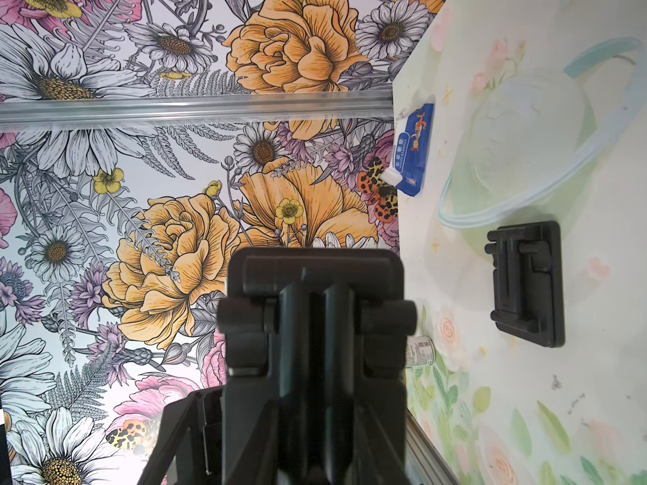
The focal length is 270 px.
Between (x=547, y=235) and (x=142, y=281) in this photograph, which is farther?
(x=142, y=281)

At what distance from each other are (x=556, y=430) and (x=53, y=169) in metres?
0.96

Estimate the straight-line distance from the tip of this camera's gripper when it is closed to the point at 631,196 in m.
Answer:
0.27

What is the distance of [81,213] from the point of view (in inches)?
23.74

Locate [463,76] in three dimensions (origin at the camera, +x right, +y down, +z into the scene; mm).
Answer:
(188, -209, 383)

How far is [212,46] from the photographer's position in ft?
1.51

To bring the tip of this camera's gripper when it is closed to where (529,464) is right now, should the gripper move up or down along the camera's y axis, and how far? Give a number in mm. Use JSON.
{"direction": "down", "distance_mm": 181}

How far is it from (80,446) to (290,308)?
88.0 cm

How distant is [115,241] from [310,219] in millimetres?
454

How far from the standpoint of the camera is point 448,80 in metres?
0.41

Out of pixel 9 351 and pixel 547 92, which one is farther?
pixel 9 351

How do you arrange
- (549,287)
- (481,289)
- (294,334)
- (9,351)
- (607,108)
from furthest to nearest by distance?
(9,351) > (481,289) > (549,287) > (607,108) > (294,334)

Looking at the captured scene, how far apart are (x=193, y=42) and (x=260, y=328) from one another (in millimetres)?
528

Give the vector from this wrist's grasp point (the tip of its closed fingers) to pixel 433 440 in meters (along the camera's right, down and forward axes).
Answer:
(0.215, 0.303, 0.425)

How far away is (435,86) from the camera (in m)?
0.45

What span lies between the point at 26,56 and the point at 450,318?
0.80 m

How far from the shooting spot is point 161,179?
0.62m

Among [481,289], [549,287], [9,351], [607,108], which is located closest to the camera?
[607,108]

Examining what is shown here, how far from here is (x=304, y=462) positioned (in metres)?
0.08

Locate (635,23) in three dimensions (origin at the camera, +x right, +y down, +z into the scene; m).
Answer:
(0.218, -0.143, 0.205)

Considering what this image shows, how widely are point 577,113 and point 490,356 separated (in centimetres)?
27.0

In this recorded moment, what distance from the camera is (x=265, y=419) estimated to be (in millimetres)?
74

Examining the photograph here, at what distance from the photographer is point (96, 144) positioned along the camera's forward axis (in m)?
0.60

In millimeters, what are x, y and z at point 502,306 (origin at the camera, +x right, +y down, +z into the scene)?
(195, 66, 302)

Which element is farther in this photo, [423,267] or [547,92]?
[423,267]

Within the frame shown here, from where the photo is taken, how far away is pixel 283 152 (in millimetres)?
652

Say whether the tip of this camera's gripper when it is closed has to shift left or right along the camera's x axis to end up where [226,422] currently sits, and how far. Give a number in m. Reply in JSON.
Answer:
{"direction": "left", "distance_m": 0.031}
